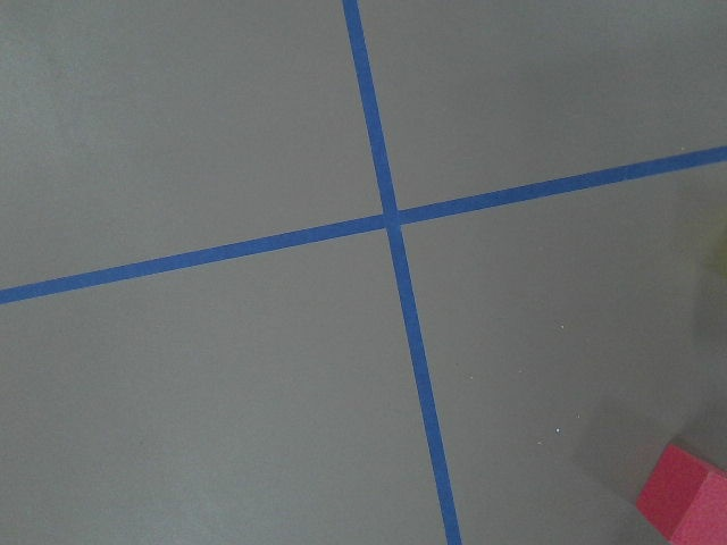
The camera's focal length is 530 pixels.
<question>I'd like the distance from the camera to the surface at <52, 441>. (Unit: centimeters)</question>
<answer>38.1cm</answer>
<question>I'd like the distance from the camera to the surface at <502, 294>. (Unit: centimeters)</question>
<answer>36.2cm</answer>
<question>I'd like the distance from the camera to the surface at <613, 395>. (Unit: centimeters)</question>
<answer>36.1cm</answer>
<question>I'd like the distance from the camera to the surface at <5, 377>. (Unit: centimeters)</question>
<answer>38.1cm</answer>
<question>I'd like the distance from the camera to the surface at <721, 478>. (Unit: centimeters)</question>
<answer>31.0cm</answer>
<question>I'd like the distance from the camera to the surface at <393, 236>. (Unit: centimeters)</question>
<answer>36.4cm</answer>
